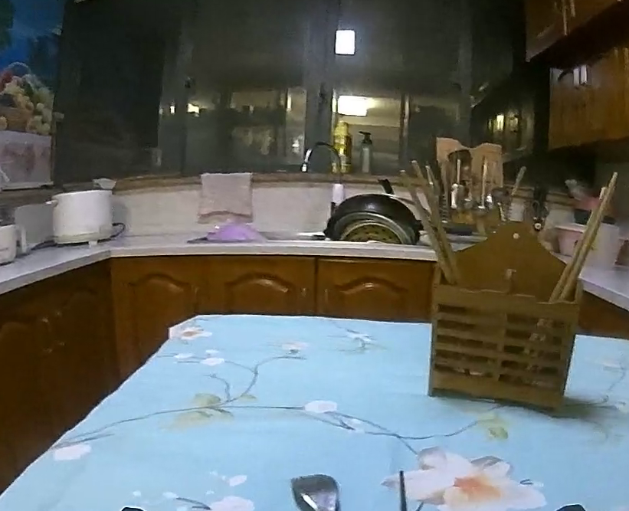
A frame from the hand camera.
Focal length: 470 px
Operator: I'd like the distance from the camera to the spot at (x=237, y=65). Answer in cm. Return JSON.
Robot: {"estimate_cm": 211}
Operator: distance from camera to the spot at (x=304, y=39) (cm)? Return JSON.
Robot: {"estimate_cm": 206}
Operator: From the camera, how far is the spot at (x=260, y=1) (cm)? Return JSON.
Robot: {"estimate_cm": 207}
Operator: Tell me the distance between the camera and the spot at (x=197, y=146). Answer in cm. Return JSON.
Robot: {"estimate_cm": 214}
Operator: How far would I have to move to get from the spot at (x=197, y=146) to the spot at (x=326, y=75) in a straight line (cm)? Return JSON.
Robot: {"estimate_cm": 64}
Operator: does the camera sit more than 500 centimeters from the spot at (x=326, y=75)
Return JSON.
Robot: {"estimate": false}
Operator: How far from the camera would you say the spot at (x=289, y=137) is (cm)? Return JSON.
Robot: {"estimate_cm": 208}
